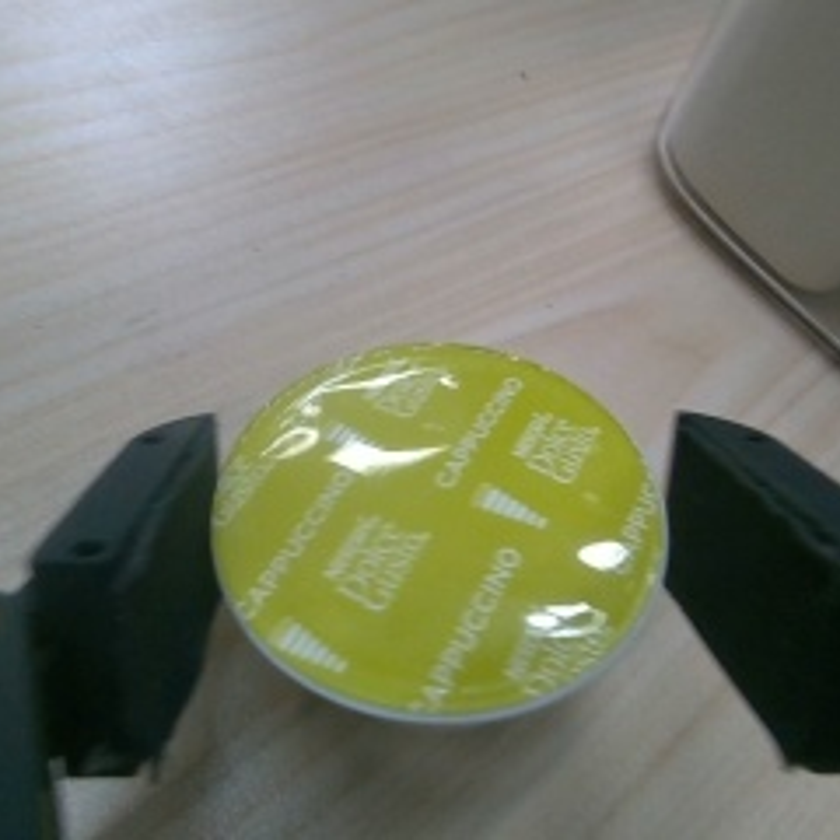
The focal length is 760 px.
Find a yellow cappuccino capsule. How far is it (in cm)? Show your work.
Pixel: (439, 509)
Endpoints: (215, 532), (663, 532)
Size in the image = 663 - 215 = 448 px
True size ≈ 4.7 cm
Depth = focal length × true size / size in the image = 760 × 4.7 / 448 = 8.0 cm
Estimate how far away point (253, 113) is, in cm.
17.7
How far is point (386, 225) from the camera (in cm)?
16.6
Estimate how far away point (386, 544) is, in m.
0.077
